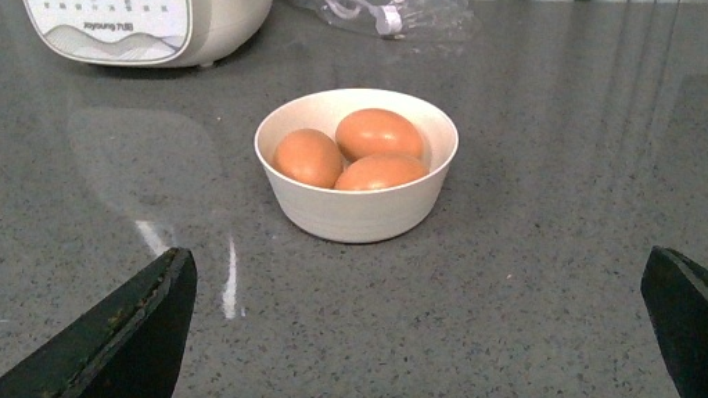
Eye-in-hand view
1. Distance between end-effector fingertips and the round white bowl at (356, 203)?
About 18.4cm
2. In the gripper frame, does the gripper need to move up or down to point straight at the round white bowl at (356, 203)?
Down
